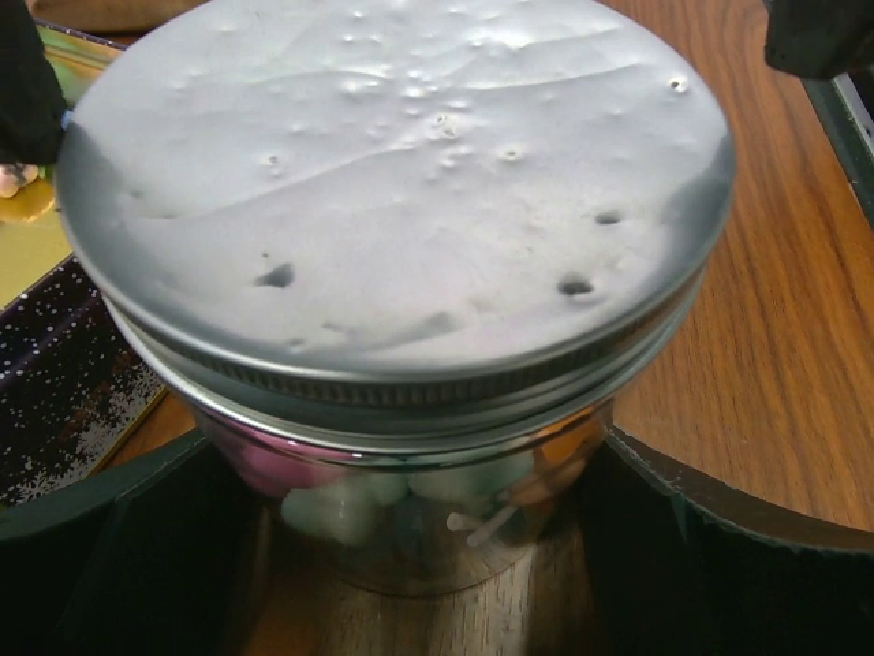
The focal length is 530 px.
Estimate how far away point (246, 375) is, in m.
0.050
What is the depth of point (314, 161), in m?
0.065
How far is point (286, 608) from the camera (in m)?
0.126
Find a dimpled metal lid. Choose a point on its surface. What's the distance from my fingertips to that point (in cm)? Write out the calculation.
Where the fingertips would meet: pixel (416, 420), depth ≈ 14.8 cm
Dimpled metal lid: pixel (353, 192), depth ≈ 6.2 cm
Ahead = object depth - fingertip depth = 6.2 - 14.8 = -8.6 cm
Right of the fingertips ≈ -0.3 cm
Down from the fingertips ≈ -4.1 cm
Distance = √(ahead² + right² + down²) = √((-8.6)² + (-0.3)² + (-4.1)²) = 9.5 cm
